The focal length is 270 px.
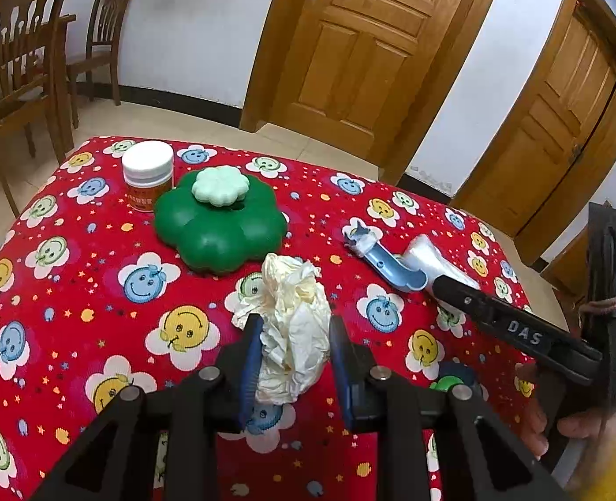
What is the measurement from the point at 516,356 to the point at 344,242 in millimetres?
212

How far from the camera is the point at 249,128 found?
57.19 inches

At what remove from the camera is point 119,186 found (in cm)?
18.7

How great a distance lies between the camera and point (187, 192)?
0.169 meters

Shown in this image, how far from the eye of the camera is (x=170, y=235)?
0.518 ft

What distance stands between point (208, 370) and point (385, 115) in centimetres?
163.8

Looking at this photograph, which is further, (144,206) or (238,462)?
(144,206)

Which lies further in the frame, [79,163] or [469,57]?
[469,57]

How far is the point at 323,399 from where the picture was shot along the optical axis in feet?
0.436

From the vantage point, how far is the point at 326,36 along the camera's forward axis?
45.45 inches

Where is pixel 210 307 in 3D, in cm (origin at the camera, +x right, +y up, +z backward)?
(-5.8, -3.3, -15.1)

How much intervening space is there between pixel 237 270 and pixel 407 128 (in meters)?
1.454

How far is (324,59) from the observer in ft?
4.112

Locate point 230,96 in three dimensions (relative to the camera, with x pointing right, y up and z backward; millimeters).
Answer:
(-432, 878, -1323)

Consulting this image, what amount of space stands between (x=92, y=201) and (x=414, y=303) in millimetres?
273

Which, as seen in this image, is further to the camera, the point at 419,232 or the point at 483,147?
the point at 483,147

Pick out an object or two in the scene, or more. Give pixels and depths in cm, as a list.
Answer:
- red smiley tablecloth [81, 296]: 12.1 cm
- white-capped jar [147, 175]: 15.9 cm
- crumpled cream tissue wad [293, 323]: 10.4 cm
- green flower-shaped container [218, 221]: 16.4 cm

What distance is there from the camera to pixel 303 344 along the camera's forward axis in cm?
10.3
